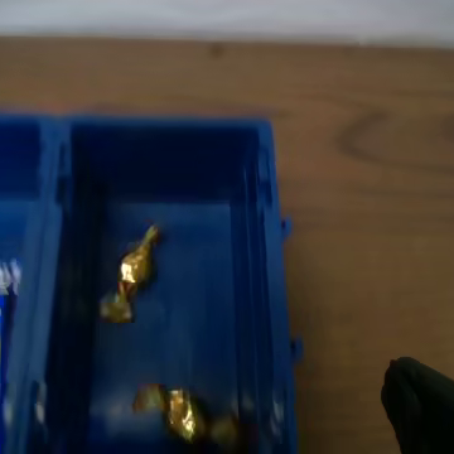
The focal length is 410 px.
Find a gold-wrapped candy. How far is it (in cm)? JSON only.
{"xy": [138, 260], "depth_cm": 23.9}
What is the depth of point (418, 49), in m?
0.336
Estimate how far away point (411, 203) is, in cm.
28.5
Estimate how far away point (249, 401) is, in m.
0.200
